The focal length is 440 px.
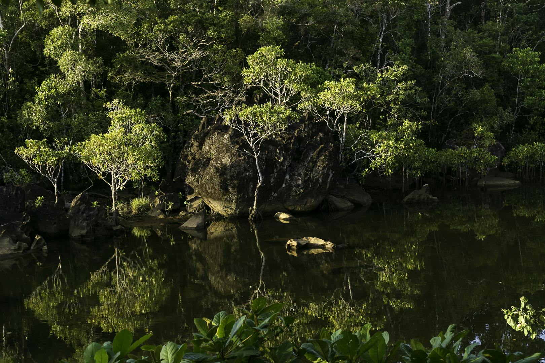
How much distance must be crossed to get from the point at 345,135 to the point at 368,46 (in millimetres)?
11091

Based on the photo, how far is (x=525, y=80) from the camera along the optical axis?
118 ft

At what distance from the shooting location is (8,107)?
80.3 ft

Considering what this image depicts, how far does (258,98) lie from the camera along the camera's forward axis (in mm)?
26859

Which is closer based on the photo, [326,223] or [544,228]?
[544,228]

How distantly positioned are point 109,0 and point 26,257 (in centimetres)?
1710

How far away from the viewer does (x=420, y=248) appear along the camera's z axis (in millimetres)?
15766

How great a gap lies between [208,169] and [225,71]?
274 inches

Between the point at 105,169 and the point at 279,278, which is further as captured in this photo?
the point at 105,169

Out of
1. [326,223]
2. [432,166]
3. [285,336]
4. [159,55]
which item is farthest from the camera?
[432,166]

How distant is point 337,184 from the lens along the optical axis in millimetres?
27438

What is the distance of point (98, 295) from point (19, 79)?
18.8 meters

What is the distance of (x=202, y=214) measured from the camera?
843 inches

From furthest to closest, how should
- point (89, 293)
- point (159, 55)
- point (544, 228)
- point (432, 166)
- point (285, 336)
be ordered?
1. point (432, 166)
2. point (159, 55)
3. point (544, 228)
4. point (89, 293)
5. point (285, 336)

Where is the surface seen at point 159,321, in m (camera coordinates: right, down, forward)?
(-2.55, 3.16, 9.88)

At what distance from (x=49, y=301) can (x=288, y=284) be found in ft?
21.1

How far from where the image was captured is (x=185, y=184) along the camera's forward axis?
82.4 ft

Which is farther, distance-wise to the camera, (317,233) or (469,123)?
(469,123)

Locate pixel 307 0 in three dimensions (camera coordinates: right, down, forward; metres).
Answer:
(2.56, -13.05, 31.64)

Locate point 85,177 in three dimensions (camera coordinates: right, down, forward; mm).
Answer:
(-11419, -216, 26844)

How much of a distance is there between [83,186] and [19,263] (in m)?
11.2

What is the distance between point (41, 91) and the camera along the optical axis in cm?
2267

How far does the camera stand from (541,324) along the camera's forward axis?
28.8 ft
